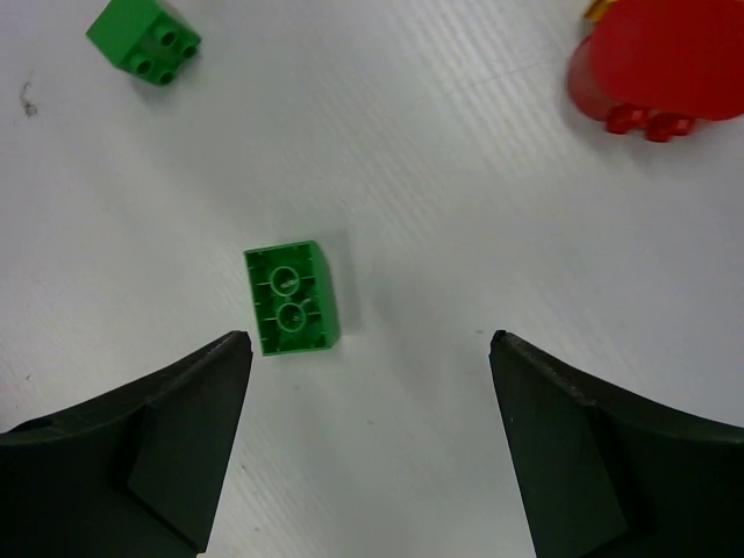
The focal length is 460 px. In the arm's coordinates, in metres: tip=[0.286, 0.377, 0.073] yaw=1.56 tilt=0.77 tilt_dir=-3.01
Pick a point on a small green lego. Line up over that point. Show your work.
Small green lego: pixel (287, 273)
Where the gripper would land: (389, 308)
Error right in the picture ≈ -0.042 m
Error up in the picture ≈ 0.019 m
Picture right, in the arm's axes = (cos(yaw), sin(yaw)) = (cos(1.56), sin(1.56)) = (0.011, 1.000)
Picture up, in the arm's axes = (-sin(yaw), cos(yaw)) = (-1.000, 0.011)
Move = error right × picture right + error up × picture up = -0.042 × (0.011, 1.000) + 0.019 × (-1.000, 0.011) = (-0.019, -0.042) m
New position = tip + move = (0.286, 0.377) + (-0.019, -0.042) = (0.267, 0.335) m
Distance to move = √((-0.019)² + (-0.042)²) = 0.046 m
Lined up already (within 0.02 m)? 0.046 ≥ 0.02, so no
